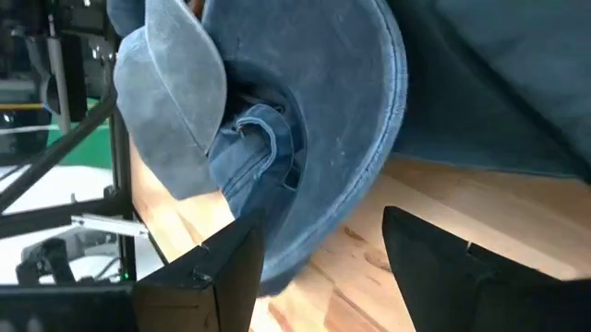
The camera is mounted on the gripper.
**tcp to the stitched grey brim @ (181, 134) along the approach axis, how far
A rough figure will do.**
roughly 16 centimeters

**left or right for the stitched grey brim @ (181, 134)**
left

